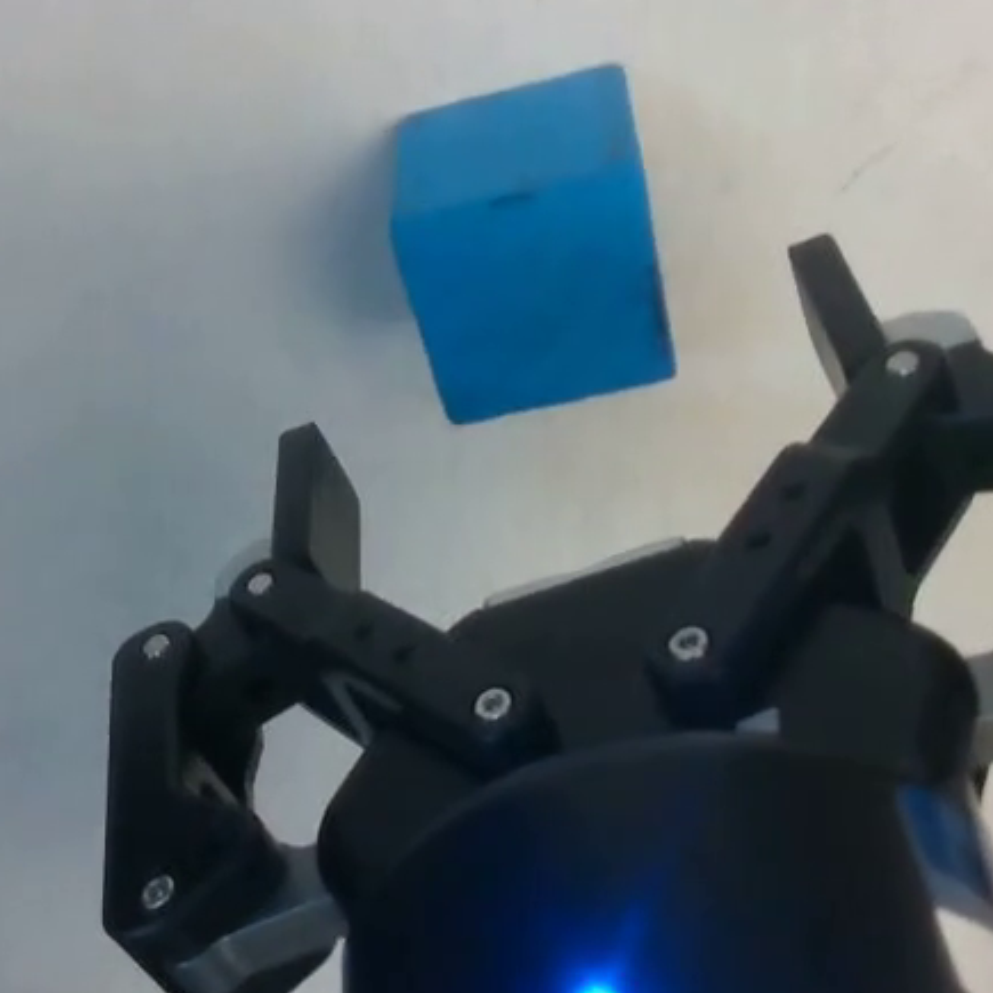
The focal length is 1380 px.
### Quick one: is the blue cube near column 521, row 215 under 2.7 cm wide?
no

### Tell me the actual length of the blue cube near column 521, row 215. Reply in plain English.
The actual length of the blue cube near column 521, row 215 is close to 6.8 cm.

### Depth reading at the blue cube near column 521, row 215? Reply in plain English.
In this image, the depth of the blue cube near column 521, row 215 is roughly 26.3 cm.

